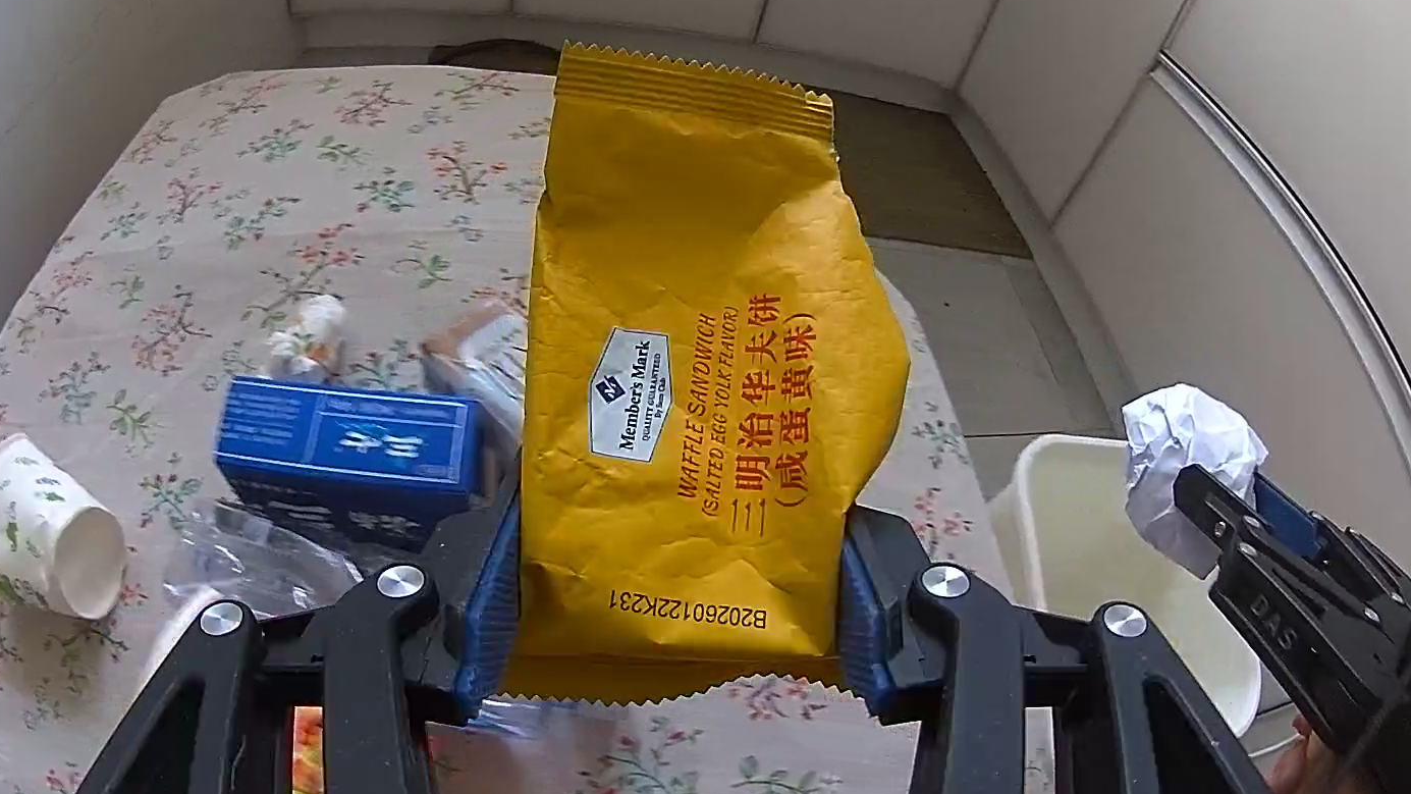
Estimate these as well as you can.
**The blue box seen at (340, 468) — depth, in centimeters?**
About 20 centimeters

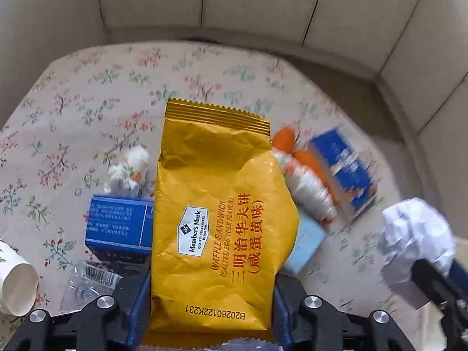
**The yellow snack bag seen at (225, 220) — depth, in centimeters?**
About 11 centimeters

